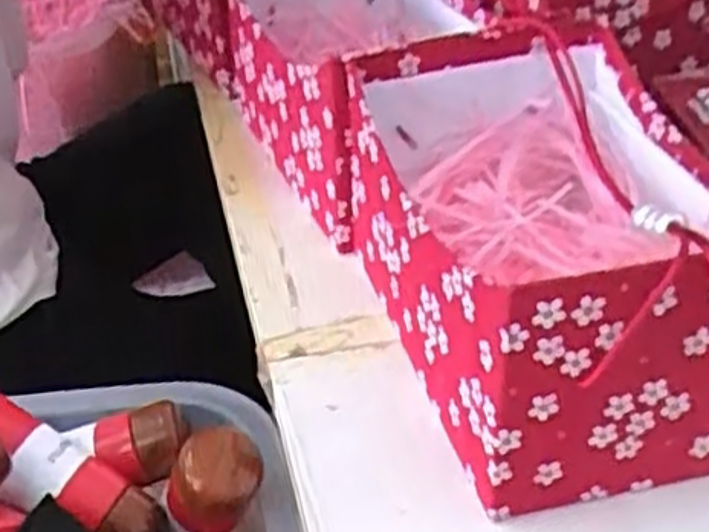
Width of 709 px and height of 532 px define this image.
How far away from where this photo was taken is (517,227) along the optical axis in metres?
0.491

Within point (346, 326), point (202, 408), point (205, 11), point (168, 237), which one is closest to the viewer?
point (346, 326)

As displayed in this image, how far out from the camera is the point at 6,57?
0.708 metres

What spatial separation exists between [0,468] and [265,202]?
0.241m

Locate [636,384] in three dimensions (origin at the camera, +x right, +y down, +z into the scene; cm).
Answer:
(10.7, 4.6, 38.9)

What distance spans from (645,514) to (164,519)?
28.8 centimetres

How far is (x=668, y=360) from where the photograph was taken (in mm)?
386

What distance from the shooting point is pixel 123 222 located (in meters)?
1.079

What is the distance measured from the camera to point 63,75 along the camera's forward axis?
1068 mm

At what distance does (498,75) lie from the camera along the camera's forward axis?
55.0 centimetres

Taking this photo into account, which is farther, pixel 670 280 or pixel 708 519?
pixel 708 519

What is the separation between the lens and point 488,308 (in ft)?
1.220

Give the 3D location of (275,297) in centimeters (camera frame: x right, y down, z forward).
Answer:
(-4.4, 1.8, 55.6)

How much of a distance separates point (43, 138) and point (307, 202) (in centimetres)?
65.0

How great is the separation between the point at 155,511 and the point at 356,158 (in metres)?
0.240

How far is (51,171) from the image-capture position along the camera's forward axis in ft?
3.362

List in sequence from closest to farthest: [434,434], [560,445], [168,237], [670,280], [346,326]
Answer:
[670,280] < [560,445] < [434,434] < [346,326] < [168,237]

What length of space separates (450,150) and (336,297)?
10.1 centimetres

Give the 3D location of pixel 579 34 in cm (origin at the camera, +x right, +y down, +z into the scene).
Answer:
(11.6, -12.0, 54.4)

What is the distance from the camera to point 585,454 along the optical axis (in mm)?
407

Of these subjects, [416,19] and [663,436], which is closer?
[663,436]

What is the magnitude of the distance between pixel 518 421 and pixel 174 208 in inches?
29.72

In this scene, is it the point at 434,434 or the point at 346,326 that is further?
the point at 346,326
